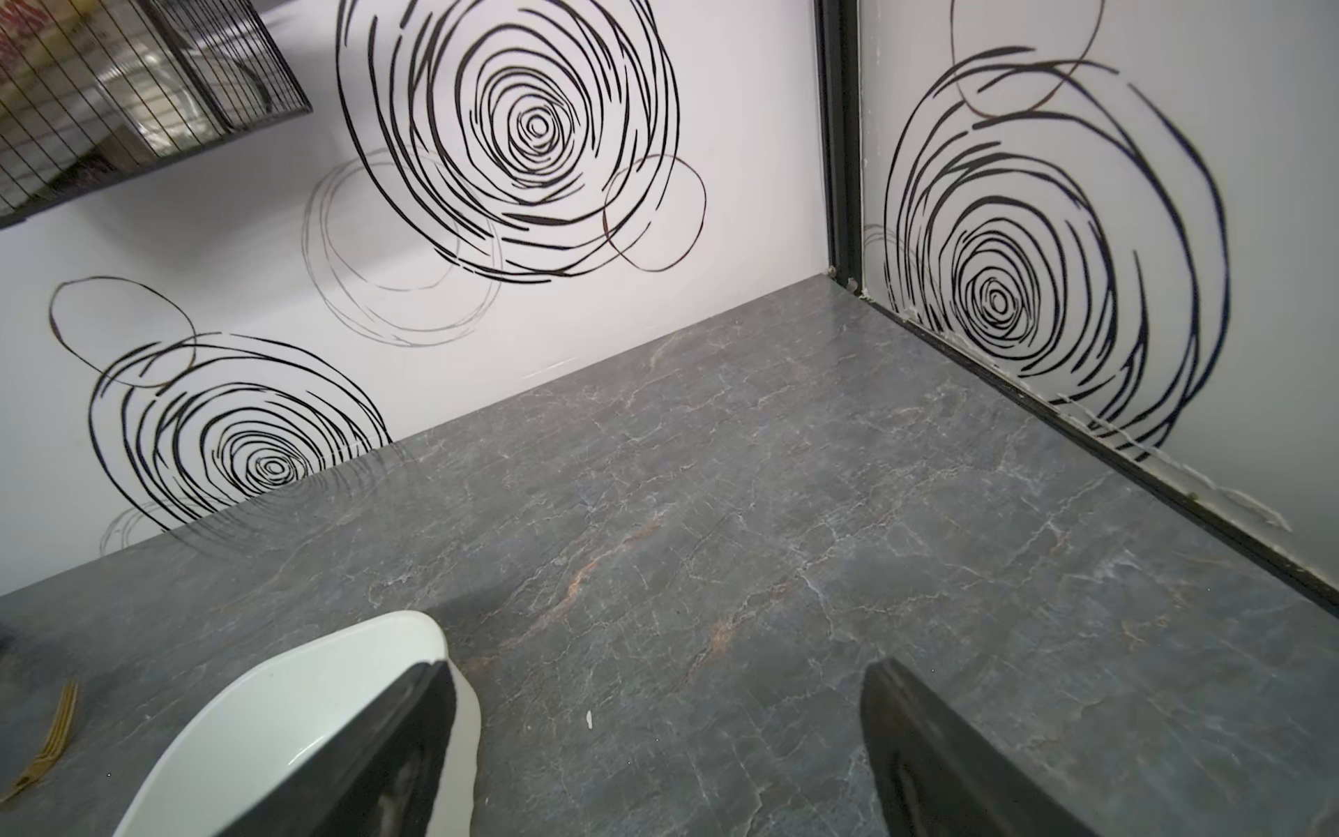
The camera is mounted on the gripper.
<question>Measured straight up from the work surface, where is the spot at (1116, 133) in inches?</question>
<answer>~5.7 in</answer>
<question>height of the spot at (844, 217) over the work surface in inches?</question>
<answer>~1.8 in</answer>
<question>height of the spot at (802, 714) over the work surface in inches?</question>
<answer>~0.0 in</answer>
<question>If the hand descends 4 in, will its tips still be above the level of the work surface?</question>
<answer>Yes</answer>
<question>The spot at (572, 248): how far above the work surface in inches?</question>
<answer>~4.6 in</answer>
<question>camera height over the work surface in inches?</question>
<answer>~10.3 in</answer>
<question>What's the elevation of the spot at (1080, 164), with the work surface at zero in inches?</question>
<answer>~5.0 in</answer>
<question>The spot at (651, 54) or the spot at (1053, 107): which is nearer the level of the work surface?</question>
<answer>The spot at (1053, 107)</answer>
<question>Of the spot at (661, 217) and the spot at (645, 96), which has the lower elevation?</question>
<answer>The spot at (661, 217)</answer>
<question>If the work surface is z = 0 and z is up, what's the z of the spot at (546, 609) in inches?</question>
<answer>~0.0 in</answer>
